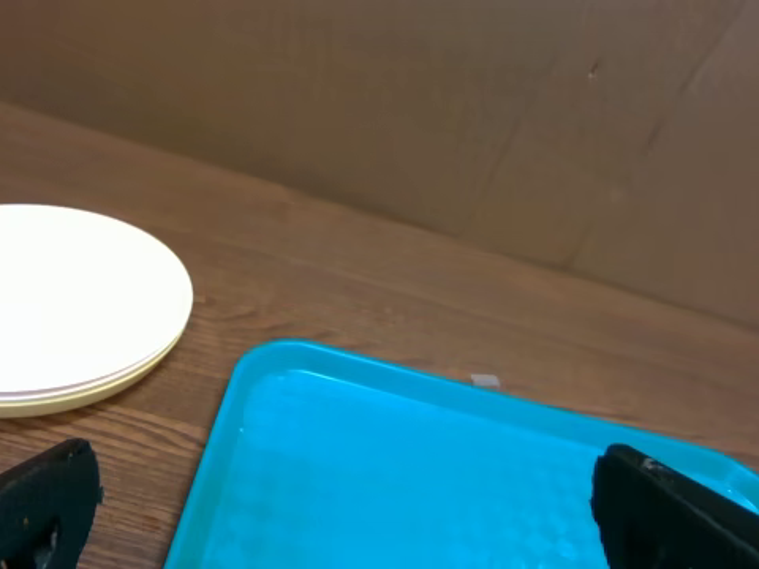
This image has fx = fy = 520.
does the gripper need to shift right to line up with the white plate seen at column 8, row 299
Answer in JSON.
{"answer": false}

Distance from the jaw tips to the white plate seen at column 8, row 299 along the approach axis? In millimetres, please. Answer in JSON.
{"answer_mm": 212}

Relative to the hand, does the turquoise tray seen at column 381, row 465 fall on the left or right? Answer in JSON.
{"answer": "right"}

